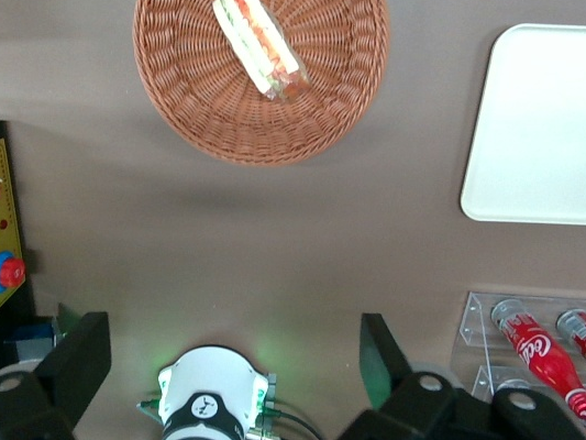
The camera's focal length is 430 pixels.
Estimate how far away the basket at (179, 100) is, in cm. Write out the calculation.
Real span ≈ 29.1 cm
Edge pixels: (133, 39), (388, 39)
Span in the image = 388 - 133 = 255 px
Distance = focal length * real span / span in the image = 430 * 29.1 / 255 = 49.1 cm
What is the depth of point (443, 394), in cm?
9.9
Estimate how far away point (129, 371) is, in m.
0.736
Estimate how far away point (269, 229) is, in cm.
63.1
